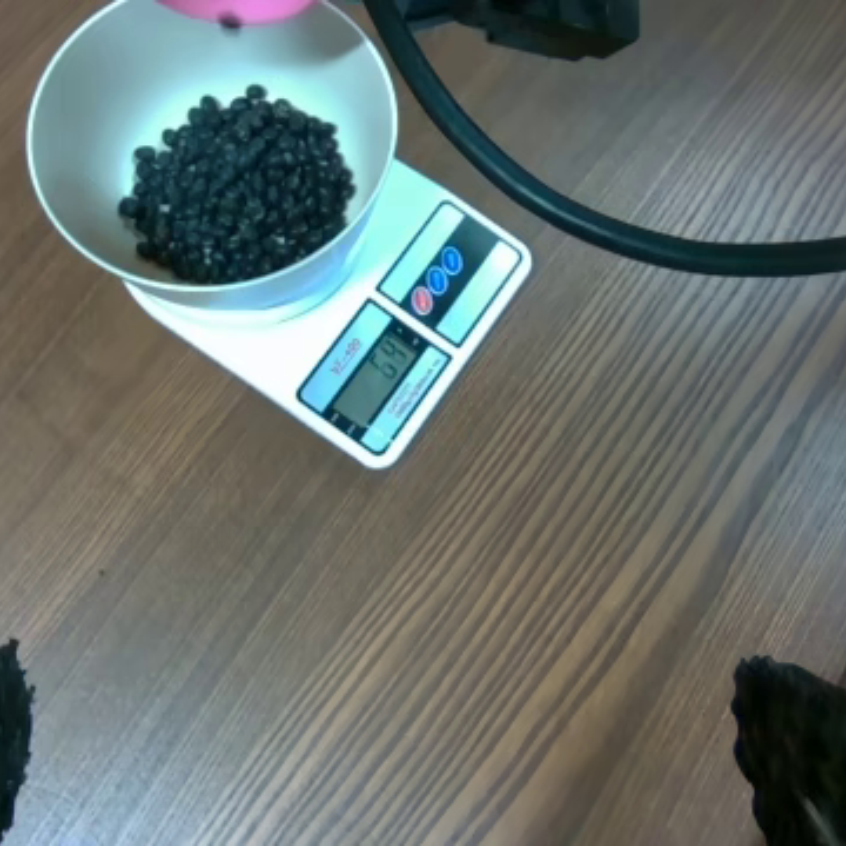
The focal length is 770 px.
Gripper needs to face the white bowl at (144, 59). What's the shift across and up/down? Answer in millimeters. -> left by 129 and up by 70
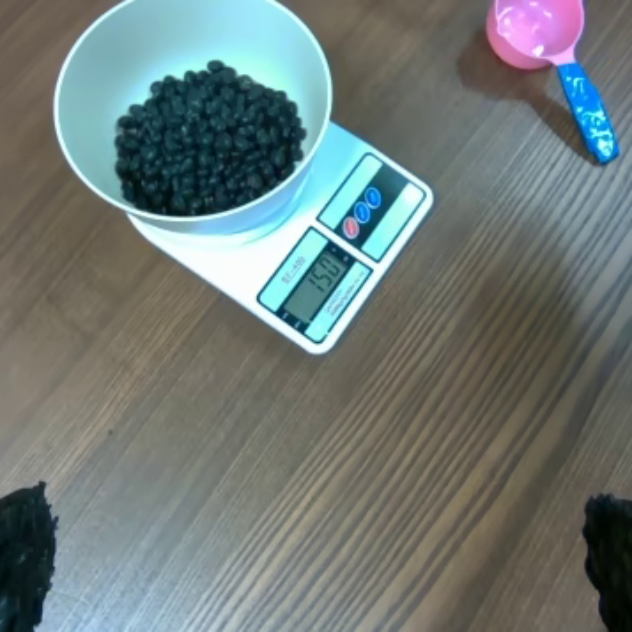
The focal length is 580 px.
Gripper needs to face the bowl at (156, 38). What's the shift across and up/down? Answer in millimeters. -> left by 121 and up by 73
